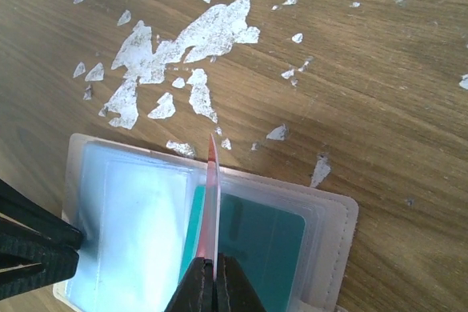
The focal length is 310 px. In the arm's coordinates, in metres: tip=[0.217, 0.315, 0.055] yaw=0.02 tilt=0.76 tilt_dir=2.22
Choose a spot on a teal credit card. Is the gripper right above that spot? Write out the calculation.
Teal credit card: at (261, 234)
Where the gripper would land: (264, 256)
Error right in the image ≈ -0.001 m
Error up in the image ≈ 0.009 m
Image right, in the arm's axes = (cos(yaw), sin(yaw)) = (cos(0.02), sin(0.02)) = (1.000, 0.020)
Image up, in the arm's axes = (-sin(yaw), cos(yaw)) = (-0.020, 1.000)
Move = error right × image right + error up × image up = -0.001 × (1.000, 0.020) + 0.009 × (-0.020, 1.000) = (-0.001, 0.009) m
Goal = tip + move = (0.217, 0.315) + (-0.001, 0.009) = (0.216, 0.324) m
Length of the move = √((-0.001)² + 0.009²) = 0.009 m
Lined up (within 0.02 m)? 0.009 < 0.02, so yes
